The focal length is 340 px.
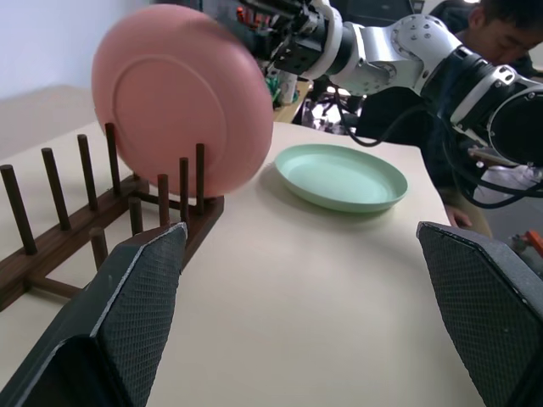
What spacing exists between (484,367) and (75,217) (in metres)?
0.356

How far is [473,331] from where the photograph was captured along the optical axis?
0.244 feet

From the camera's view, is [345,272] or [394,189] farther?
[394,189]

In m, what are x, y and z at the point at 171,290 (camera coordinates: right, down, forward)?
(-0.026, 0.022, 0.089)

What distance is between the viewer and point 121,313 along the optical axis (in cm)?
6.3

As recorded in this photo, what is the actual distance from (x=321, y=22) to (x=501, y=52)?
0.797m

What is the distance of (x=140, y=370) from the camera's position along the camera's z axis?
2.70 inches

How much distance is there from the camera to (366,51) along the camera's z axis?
0.329 m

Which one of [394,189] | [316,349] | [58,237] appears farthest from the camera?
[394,189]

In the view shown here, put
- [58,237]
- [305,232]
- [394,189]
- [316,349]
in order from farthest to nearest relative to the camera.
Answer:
[394,189], [305,232], [58,237], [316,349]

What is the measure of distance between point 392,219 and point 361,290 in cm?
15.1

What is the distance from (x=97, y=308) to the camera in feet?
0.196

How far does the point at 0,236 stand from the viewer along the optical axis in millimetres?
314

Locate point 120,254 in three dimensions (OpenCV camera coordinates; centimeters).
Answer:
(-3.3, 1.1, 7.3)

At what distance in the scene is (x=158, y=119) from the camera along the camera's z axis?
323 mm

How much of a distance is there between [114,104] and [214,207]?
14.4 cm

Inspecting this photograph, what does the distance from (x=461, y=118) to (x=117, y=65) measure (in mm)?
326

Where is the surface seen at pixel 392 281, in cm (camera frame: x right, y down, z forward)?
(11.7, 7.4, 32.2)

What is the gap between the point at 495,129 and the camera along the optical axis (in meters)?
0.288

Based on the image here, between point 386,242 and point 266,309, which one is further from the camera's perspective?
point 386,242

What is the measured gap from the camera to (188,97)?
0.301 meters

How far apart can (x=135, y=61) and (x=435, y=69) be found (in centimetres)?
28.4

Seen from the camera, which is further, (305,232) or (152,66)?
(305,232)
